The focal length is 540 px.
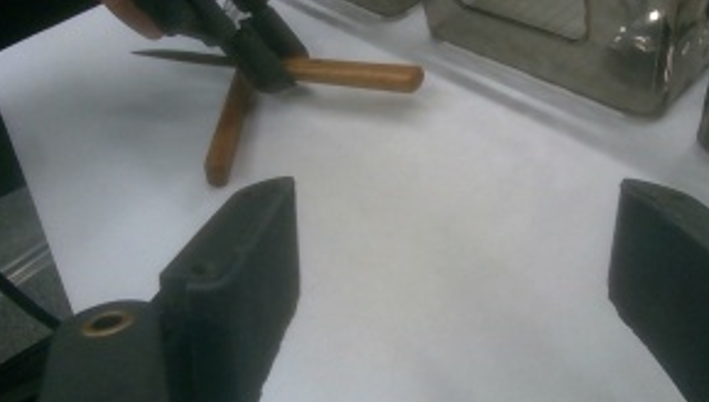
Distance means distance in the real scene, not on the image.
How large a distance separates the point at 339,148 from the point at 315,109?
41mm

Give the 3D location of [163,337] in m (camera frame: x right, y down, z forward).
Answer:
(-0.023, 0.016, 0.068)

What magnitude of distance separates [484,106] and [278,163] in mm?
110

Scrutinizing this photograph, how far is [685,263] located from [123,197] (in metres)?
0.281

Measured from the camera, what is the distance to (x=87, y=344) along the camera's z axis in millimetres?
64

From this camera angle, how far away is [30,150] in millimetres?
356

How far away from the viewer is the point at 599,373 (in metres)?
0.166

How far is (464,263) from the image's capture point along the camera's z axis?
20.8 cm

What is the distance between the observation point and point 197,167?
297mm

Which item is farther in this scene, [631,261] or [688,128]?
[688,128]

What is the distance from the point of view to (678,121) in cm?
22.2

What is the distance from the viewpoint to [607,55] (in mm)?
217

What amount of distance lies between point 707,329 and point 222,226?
0.073 m

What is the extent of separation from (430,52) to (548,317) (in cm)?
18.3

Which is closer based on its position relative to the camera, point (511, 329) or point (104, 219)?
point (511, 329)

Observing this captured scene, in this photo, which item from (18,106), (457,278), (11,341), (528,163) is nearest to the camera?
(457,278)

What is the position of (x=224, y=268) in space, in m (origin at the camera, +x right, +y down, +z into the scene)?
(-0.017, 0.009, 0.072)

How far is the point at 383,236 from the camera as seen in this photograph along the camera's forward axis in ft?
0.749

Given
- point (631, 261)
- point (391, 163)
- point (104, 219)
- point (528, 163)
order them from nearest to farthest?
point (631, 261) < point (528, 163) < point (391, 163) < point (104, 219)

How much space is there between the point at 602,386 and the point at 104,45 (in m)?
0.426

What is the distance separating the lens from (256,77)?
29.8cm

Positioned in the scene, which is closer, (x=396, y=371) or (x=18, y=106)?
(x=396, y=371)

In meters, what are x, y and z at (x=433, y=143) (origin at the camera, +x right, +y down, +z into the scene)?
(0.039, -0.028, 0.258)
